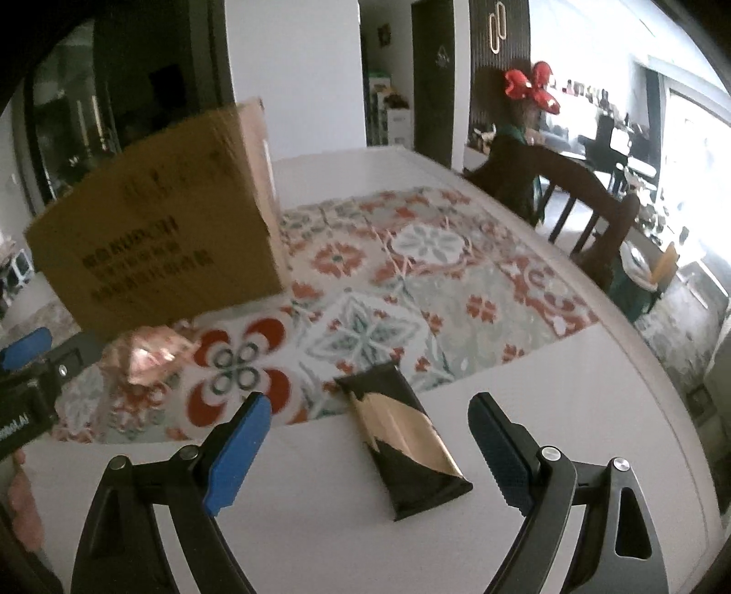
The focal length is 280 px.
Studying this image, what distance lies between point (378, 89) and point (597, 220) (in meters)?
3.769

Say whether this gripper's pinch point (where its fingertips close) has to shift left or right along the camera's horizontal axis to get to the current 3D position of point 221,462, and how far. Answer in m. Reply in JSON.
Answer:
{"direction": "left", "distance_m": 0.044}

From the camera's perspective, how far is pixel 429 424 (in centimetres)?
13.4

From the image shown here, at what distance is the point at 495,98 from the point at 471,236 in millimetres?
2503

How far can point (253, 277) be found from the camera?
0.202m

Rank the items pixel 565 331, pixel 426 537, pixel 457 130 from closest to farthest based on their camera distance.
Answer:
pixel 426 537, pixel 565 331, pixel 457 130

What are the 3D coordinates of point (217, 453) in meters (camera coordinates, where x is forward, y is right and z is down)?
(0.068, -0.046, 0.042)

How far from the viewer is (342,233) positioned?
0.940 ft

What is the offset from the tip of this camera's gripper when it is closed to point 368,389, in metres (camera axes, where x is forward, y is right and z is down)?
(0.017, -0.002, 0.004)

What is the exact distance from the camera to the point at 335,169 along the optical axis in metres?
0.457

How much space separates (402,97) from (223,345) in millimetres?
3839

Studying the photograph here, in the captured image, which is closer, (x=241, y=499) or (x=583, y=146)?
(x=241, y=499)

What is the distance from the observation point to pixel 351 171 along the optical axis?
442mm

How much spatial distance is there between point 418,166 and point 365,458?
18.72 inches

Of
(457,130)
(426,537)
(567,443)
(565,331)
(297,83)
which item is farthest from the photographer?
(457,130)

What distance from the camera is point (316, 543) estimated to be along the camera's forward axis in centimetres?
10.0

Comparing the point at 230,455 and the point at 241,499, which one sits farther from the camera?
the point at 241,499

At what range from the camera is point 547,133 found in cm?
194.3

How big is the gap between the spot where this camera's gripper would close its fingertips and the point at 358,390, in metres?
0.019

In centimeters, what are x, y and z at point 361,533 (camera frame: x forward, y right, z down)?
(10.4, -0.4, 10.4)

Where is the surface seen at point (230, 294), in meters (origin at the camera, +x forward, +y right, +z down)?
(0.207, -0.112, -0.016)

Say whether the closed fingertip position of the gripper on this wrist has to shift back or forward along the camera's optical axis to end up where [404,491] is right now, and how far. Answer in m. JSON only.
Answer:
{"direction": "back", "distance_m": 0.020}

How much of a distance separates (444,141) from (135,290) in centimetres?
297.5

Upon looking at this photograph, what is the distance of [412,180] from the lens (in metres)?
0.397

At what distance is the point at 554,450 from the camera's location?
0.211 feet

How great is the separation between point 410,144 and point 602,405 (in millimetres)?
3615

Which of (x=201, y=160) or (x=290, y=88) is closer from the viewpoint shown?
(x=201, y=160)
